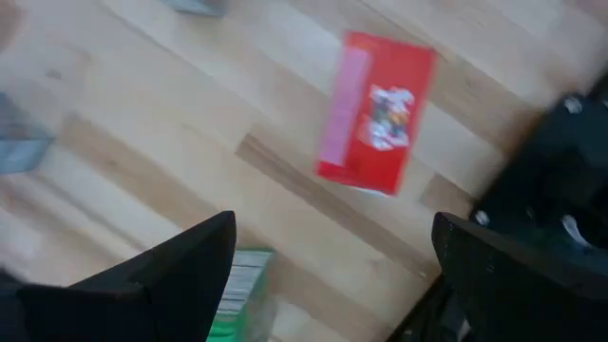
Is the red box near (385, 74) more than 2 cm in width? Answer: yes
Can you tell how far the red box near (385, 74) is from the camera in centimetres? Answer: 14.4
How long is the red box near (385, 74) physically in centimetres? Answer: 7.0
